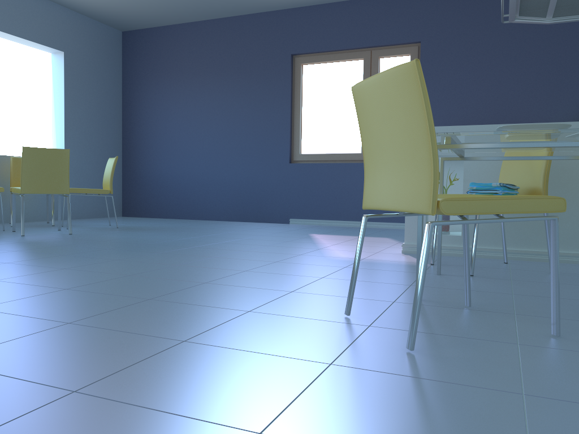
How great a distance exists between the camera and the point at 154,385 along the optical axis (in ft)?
3.21

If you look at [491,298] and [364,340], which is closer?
[364,340]

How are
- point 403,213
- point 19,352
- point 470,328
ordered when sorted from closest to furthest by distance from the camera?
1. point 19,352
2. point 470,328
3. point 403,213

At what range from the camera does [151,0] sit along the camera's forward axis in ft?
18.4

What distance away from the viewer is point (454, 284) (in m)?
2.12

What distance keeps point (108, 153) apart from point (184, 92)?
4.27 feet

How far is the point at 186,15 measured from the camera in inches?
240

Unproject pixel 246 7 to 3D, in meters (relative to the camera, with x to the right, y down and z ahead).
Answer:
(-0.49, -2.42, 5.78)

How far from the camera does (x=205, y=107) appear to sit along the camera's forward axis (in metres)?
6.30

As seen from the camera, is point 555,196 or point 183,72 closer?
point 555,196

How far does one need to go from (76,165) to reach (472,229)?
487 centimetres

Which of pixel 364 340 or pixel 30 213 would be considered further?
pixel 30 213

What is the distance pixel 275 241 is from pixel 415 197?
261 centimetres

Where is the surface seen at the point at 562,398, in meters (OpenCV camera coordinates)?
(0.51, 0.34, 0.95)

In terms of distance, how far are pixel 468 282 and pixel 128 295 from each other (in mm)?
1181

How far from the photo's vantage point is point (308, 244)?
12.0 ft

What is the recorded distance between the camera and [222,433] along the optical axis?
787 millimetres

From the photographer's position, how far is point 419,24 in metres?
5.24

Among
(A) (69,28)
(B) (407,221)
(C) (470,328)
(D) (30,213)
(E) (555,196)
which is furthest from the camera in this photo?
(A) (69,28)

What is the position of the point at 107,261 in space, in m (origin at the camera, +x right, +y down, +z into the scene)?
(-0.95, 0.23, 2.62)

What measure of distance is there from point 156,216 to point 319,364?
5.85 m

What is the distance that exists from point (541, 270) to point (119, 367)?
221cm

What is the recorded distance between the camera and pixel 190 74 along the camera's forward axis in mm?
6360
